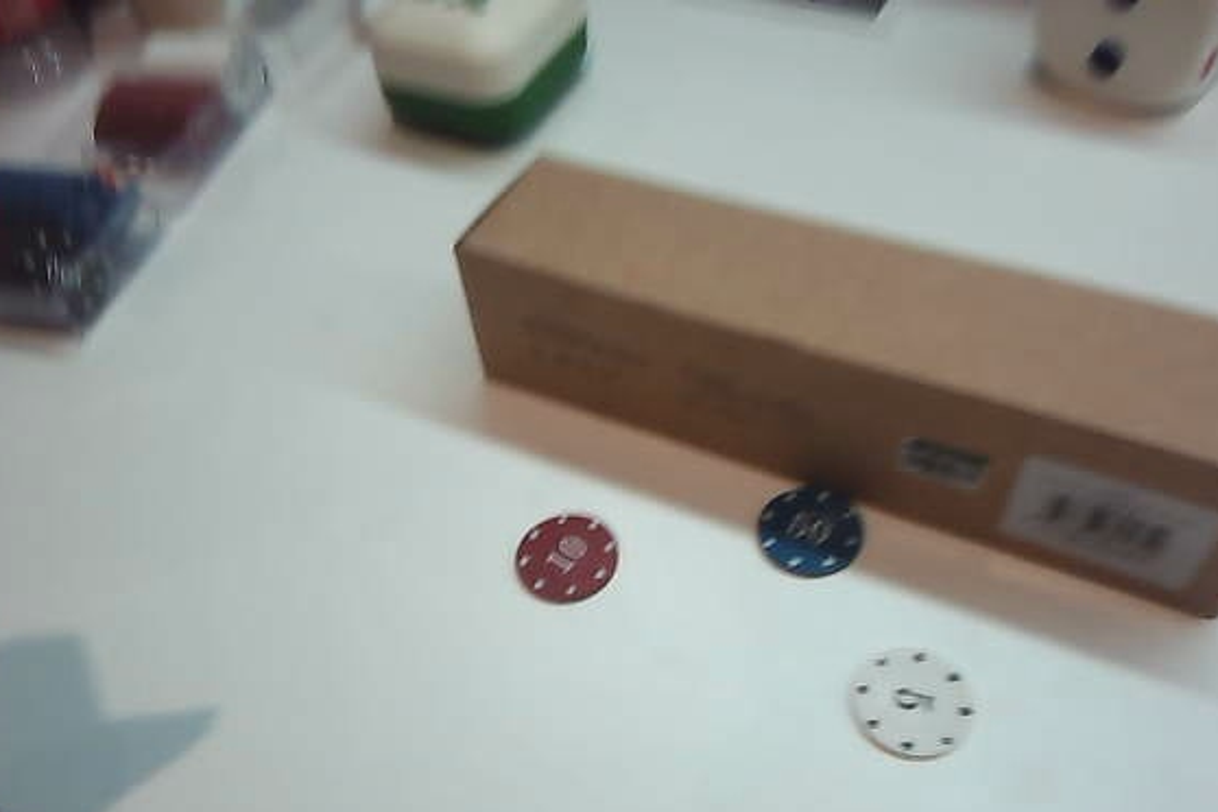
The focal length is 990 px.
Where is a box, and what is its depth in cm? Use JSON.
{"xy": [1112, 437], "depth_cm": 29.6}
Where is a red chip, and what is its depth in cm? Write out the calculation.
Pixel: (568, 555)
Endpoints: (516, 558), (616, 558)
Span in the image = 616 - 516 = 100 px
Real span ~ 3.7 cm
Depth = focal length * real span / span in the image = 990 * 3.7 / 100 = 36.6 cm
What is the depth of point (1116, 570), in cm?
33.3
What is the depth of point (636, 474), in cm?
38.8
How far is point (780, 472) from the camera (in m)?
0.378
